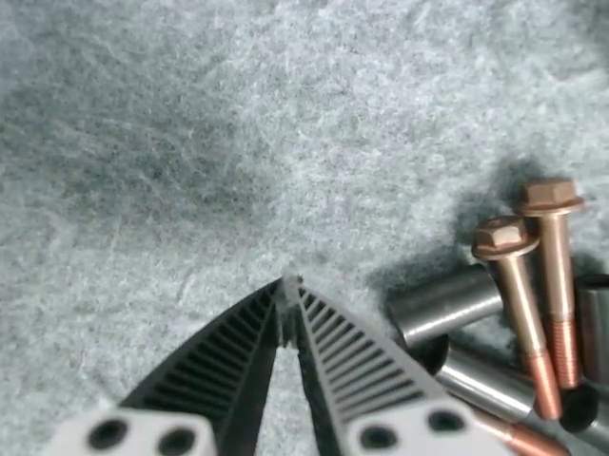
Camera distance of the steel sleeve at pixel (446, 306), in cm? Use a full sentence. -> The depth of the steel sleeve at pixel (446, 306) is 13.9 cm.
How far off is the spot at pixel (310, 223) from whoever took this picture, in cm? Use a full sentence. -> Relative to the camera, the spot at pixel (310, 223) sits at a depth of 14.9 cm.
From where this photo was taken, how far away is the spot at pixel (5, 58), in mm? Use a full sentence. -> The distance between the lens and the spot at pixel (5, 58) is 141 mm.
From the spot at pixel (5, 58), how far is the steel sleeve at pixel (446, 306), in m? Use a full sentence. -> The estimated distance from the steel sleeve at pixel (446, 306) to the spot at pixel (5, 58) is 0.166 m.
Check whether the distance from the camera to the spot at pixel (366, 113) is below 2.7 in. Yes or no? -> No
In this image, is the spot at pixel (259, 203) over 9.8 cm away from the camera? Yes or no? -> Yes
